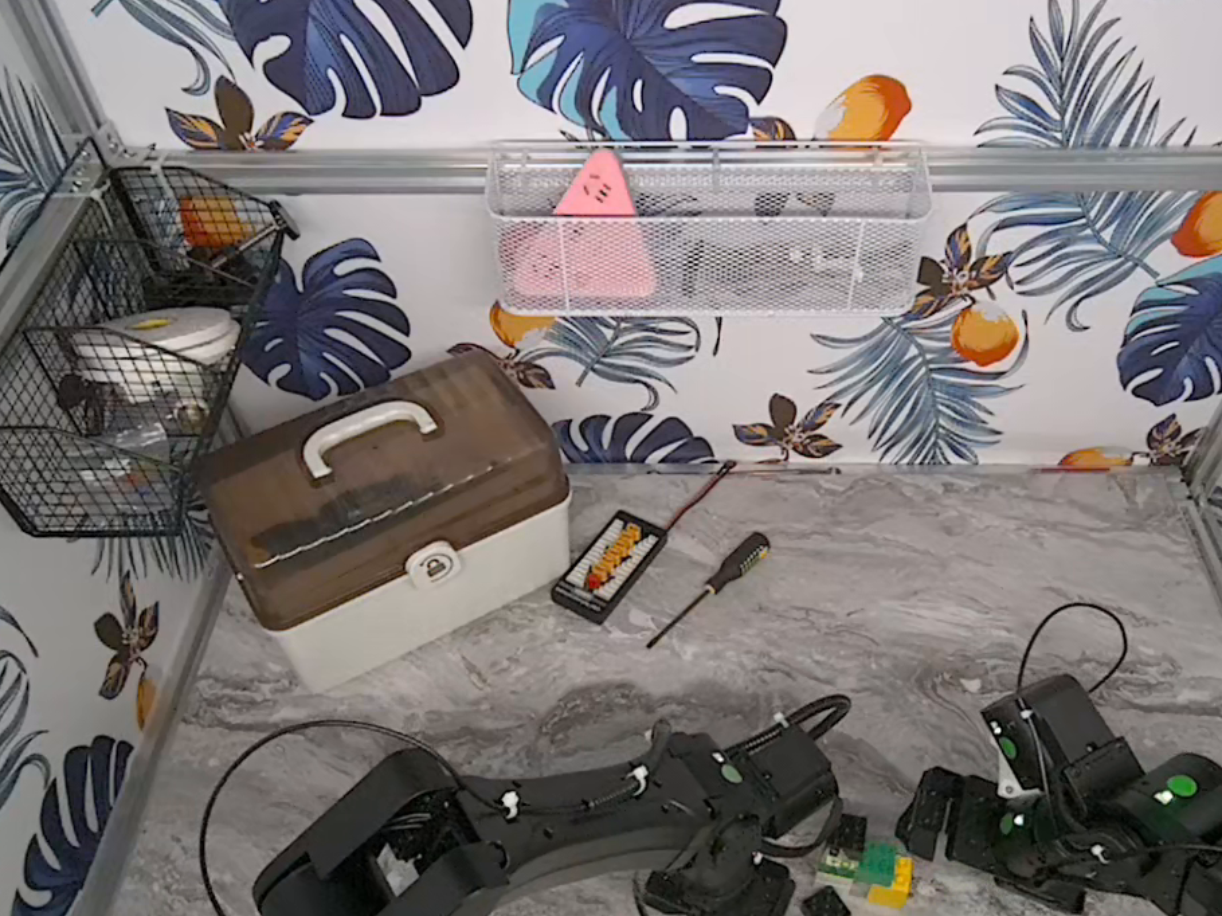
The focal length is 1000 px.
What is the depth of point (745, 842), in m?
0.64
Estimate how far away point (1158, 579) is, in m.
1.13
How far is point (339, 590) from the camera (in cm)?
92.6
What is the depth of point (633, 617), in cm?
109.8
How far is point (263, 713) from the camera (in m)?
1.02
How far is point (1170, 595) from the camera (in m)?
1.12
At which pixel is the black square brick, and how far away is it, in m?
(825, 911), 0.873 m
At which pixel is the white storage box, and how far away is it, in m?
(380, 524), 0.903 m
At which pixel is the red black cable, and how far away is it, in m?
(724, 469), 1.236 m
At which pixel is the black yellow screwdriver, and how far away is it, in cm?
(755, 550), 112.2 cm
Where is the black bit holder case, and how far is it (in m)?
(607, 570), 1.109 m
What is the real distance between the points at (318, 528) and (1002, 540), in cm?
75.4
